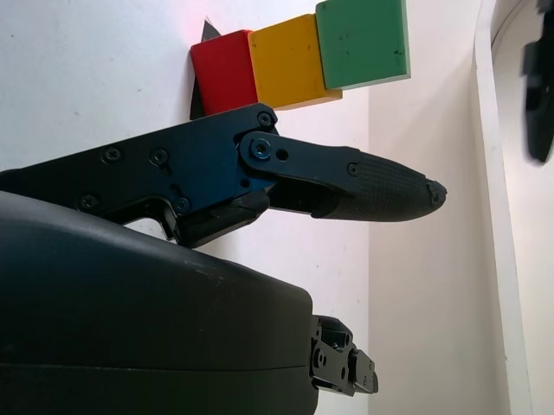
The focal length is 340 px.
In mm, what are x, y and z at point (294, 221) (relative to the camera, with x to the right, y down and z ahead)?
(11, 14, 351)

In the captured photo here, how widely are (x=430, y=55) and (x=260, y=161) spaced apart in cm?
66.1

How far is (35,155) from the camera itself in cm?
14.1

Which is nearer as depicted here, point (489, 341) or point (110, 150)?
point (110, 150)

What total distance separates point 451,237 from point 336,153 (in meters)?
0.493

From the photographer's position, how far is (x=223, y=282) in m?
0.070

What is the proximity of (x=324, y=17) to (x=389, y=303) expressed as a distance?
45.3cm

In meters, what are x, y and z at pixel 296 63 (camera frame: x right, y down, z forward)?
(0.007, -0.084, 0.197)

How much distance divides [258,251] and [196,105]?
0.126 metres

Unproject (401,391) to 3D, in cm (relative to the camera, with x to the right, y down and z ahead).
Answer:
(17.0, 26.6, 49.0)

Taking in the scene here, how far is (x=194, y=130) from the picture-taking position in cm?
8.2

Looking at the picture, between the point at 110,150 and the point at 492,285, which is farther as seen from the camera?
the point at 492,285

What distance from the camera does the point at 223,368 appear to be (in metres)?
0.069

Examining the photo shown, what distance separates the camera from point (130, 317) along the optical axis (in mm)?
56

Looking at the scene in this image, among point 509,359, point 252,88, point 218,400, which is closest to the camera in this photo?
point 218,400

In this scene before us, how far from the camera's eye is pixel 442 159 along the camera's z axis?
0.559 m

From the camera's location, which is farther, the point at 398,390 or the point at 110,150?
the point at 398,390

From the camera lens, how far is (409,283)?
52.6cm

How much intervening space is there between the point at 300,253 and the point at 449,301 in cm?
27.7

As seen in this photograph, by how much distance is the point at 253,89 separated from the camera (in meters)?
0.215

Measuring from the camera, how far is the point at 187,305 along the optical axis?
6.4 centimetres

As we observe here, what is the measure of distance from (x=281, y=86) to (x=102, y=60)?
9.6 centimetres

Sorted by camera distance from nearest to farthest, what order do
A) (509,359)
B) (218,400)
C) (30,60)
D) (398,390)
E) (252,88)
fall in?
(218,400), (30,60), (252,88), (509,359), (398,390)
